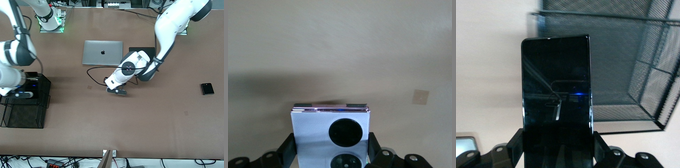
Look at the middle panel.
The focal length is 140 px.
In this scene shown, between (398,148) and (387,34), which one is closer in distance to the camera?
(387,34)

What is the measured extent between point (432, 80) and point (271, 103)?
9.80 inches

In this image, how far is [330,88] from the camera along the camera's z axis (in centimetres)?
18.3

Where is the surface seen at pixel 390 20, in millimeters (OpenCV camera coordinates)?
(70, -91, 190)

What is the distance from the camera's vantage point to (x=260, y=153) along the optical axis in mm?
172

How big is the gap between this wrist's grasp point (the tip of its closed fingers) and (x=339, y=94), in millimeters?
56

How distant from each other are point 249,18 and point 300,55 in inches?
2.49

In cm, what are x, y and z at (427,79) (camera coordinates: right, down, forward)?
(14.3, -0.9, 22.4)

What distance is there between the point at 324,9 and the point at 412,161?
0.579ft

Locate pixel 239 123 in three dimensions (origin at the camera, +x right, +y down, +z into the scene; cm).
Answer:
(-12.1, 4.5, 16.0)

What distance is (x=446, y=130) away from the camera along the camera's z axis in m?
0.256

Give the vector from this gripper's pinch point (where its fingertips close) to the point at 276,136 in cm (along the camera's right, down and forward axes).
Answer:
(-7.3, 0.4, 1.0)

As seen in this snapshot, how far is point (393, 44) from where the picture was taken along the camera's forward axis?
197 millimetres

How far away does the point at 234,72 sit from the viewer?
5.90 inches

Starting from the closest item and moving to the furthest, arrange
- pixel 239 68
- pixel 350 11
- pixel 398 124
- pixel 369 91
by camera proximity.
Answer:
pixel 239 68, pixel 350 11, pixel 369 91, pixel 398 124

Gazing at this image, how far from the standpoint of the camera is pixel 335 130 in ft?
0.430

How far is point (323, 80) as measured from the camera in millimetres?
179

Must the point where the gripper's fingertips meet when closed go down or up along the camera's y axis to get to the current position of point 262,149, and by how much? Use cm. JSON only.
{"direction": "down", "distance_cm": 1.9}

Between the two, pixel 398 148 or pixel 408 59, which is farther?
pixel 398 148

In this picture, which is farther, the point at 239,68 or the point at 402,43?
the point at 402,43

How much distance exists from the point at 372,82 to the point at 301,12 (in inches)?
5.08

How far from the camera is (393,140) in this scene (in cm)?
22.6

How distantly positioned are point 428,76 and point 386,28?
11.0 centimetres

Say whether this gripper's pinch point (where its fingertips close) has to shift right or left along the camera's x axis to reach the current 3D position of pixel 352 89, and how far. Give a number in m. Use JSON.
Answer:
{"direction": "right", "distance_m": 0.027}

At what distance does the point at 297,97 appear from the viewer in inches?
6.80

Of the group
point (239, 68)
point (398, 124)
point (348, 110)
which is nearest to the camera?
point (348, 110)
